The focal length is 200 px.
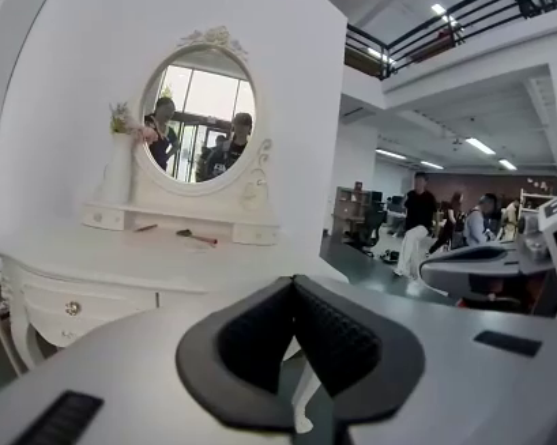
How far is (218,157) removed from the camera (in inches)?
30.81

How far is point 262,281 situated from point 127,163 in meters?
0.578

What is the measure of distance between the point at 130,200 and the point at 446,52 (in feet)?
11.140

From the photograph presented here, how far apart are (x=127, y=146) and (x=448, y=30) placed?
12.307ft

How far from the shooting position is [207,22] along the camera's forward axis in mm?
576

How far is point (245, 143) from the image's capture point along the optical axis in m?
0.790

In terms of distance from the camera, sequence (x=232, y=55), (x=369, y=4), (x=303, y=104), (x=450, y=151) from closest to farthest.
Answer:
1. (x=232, y=55)
2. (x=303, y=104)
3. (x=369, y=4)
4. (x=450, y=151)

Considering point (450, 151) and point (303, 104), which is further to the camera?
point (450, 151)

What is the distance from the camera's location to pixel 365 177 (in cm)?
426.8

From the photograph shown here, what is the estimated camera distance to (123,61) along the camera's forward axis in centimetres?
52.8

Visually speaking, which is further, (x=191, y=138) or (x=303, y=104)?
(x=303, y=104)

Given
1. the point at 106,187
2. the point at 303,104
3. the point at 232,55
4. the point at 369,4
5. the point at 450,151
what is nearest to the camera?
the point at 106,187

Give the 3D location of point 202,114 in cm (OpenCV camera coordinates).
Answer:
(-31.2, -41.6, 72.0)

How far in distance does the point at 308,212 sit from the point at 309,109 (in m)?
0.487

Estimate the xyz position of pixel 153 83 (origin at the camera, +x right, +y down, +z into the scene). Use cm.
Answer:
(-50.2, -51.4, 61.7)

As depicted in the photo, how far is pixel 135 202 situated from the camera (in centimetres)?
68.9

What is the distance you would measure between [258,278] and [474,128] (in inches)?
201.16

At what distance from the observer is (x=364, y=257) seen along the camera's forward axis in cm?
315.3

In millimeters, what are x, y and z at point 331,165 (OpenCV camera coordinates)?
(259, -275, 949)

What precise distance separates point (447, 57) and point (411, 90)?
0.700 meters

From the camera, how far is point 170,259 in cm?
53.2

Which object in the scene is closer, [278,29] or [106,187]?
[106,187]

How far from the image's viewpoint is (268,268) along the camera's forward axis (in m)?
0.597
